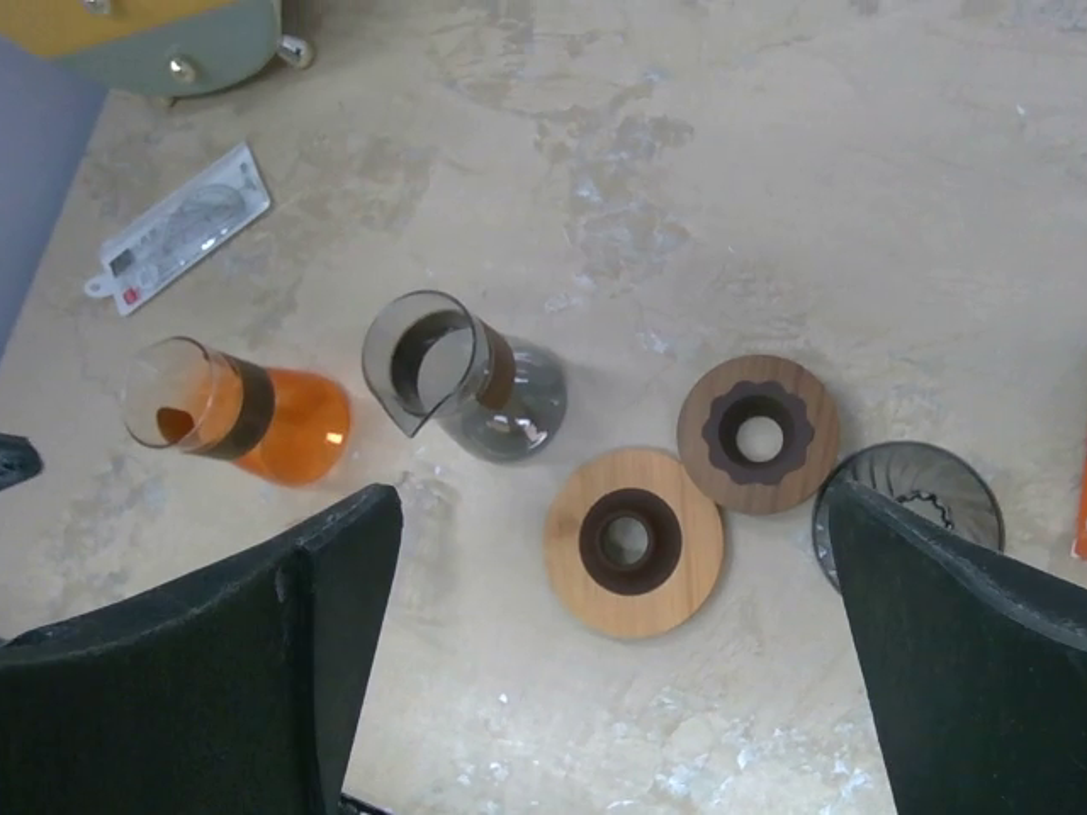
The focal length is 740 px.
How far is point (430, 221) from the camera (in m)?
0.585
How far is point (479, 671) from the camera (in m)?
0.498
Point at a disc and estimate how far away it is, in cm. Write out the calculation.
Pixel: (634, 595)
Endpoints: (572, 476), (690, 615)
Apparent size = sqrt((690 - 572)**2 + (615 - 476)**2) = 182 px
True size ~ 11.8 cm
Depth = focal length * true size / apparent size = 740 * 11.8 / 182 = 48.0 cm
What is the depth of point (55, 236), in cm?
69.7
